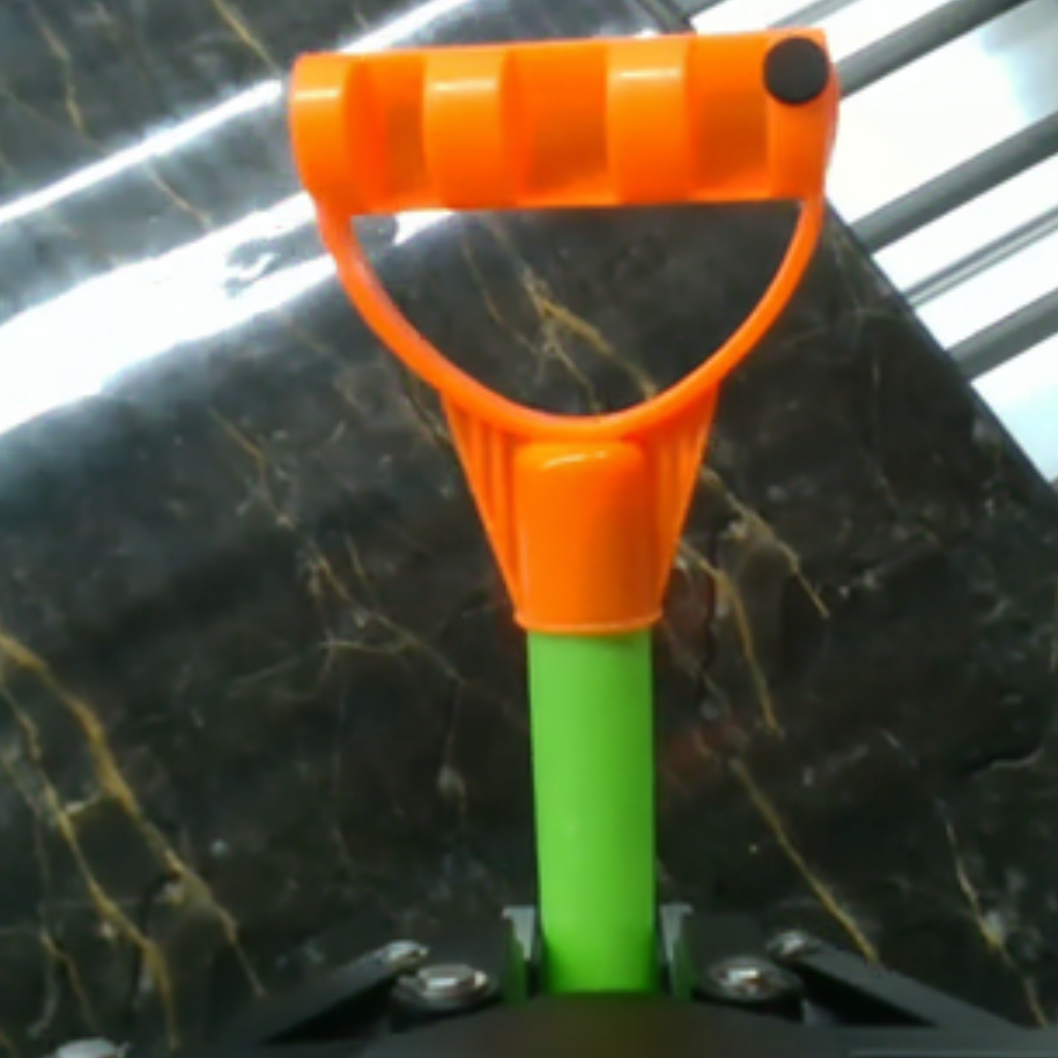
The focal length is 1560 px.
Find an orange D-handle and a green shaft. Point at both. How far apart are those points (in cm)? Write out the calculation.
Orange D-handle: pixel (688, 119), depth ≈ 14.2 cm
Green shaft: pixel (587, 671), depth ≈ 14.9 cm
Difference in the image plane ≈ 5.1 cm
Depth difference = 14.9 − 14.2 = 0.7 cm
Distance = √(difference in the image plane² + depth difference²) = √(5.1² + 0.7²) = 5.1 cm
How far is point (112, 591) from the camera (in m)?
0.359
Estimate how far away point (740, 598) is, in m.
0.357
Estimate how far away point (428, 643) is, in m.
0.355
